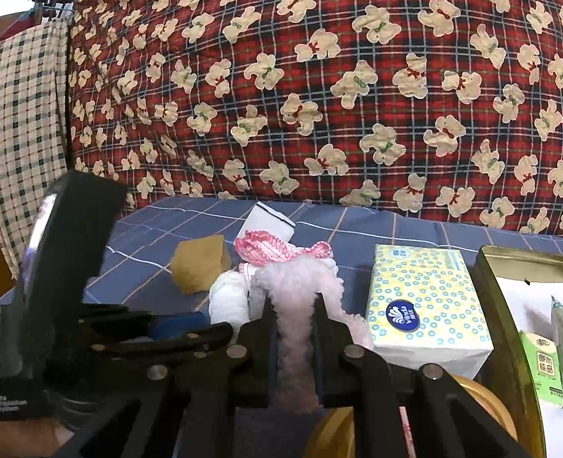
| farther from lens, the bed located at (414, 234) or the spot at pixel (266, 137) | The spot at pixel (266, 137). |
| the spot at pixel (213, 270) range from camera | 25.6 cm. |
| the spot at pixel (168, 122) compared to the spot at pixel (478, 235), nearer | The spot at pixel (478, 235). |
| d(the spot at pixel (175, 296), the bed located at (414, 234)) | 34.4 cm. |
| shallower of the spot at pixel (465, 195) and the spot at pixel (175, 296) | The spot at pixel (175, 296). |
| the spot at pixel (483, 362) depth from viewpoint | 11.5 cm. |
